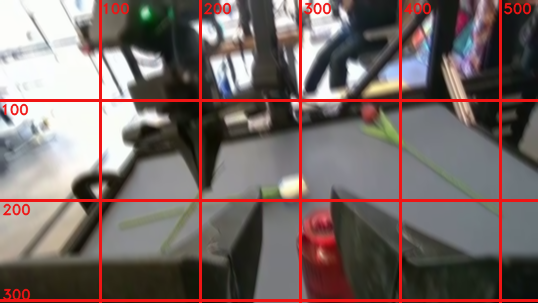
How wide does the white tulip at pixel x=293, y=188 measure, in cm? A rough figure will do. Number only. 5
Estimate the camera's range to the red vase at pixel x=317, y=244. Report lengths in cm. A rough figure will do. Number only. 22
